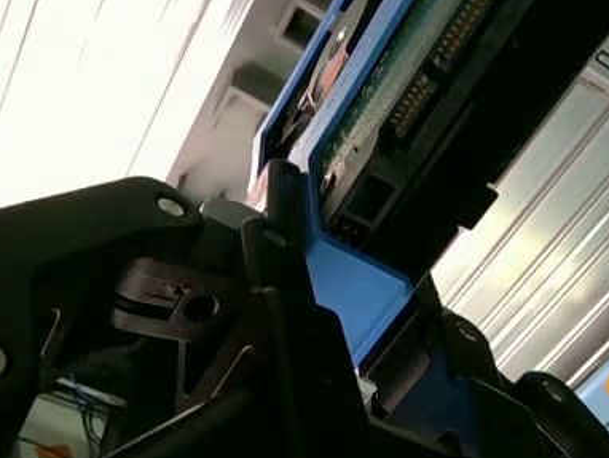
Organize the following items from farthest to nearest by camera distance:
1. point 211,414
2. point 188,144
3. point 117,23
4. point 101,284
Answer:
point 188,144 → point 117,23 → point 101,284 → point 211,414

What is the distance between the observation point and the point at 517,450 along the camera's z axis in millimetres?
91

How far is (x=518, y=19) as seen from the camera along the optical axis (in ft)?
0.387

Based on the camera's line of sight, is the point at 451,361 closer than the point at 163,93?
Yes

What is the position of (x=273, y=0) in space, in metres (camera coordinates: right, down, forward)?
(-0.021, -0.153, 0.436)

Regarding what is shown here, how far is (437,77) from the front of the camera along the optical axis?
125mm

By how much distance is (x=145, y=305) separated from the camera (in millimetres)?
105

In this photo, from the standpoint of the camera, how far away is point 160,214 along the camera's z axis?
10.7cm

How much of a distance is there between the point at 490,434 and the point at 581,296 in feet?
1.706

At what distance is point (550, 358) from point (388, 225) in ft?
1.710

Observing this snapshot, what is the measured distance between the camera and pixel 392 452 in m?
0.086

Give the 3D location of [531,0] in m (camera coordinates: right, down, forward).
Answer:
(0.041, -0.041, 0.117)

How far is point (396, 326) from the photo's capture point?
0.454 ft

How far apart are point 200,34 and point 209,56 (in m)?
0.016

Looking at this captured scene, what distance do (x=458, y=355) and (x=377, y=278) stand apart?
2.4 centimetres

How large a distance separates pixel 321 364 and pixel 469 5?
0.075 m

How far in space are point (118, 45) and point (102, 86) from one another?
0.033 m

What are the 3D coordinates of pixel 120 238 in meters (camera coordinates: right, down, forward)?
(-0.028, 0.002, 0.097)

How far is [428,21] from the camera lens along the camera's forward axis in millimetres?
132

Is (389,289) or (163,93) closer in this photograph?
(389,289)

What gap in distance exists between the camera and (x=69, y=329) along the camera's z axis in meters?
0.097

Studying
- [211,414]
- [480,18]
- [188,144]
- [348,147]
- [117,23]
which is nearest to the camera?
[211,414]

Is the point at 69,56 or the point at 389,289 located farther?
the point at 69,56
